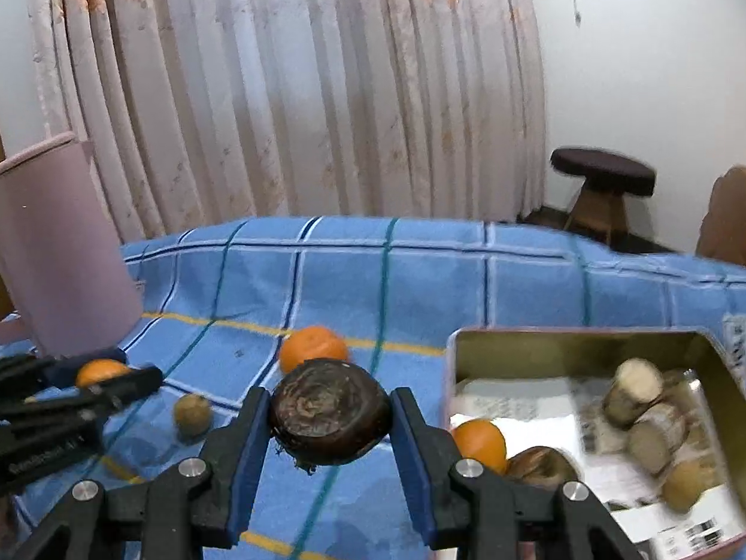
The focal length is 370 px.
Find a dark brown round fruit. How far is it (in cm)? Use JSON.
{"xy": [330, 412], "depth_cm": 10.8}
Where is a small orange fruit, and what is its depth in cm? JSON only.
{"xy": [314, 342], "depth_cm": 23.8}
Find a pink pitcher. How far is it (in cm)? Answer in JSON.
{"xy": [54, 245], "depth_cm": 26.6}
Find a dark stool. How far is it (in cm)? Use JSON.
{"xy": [610, 175], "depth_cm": 128.8}
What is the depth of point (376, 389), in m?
0.11
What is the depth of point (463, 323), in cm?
25.2
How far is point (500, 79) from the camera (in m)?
1.49
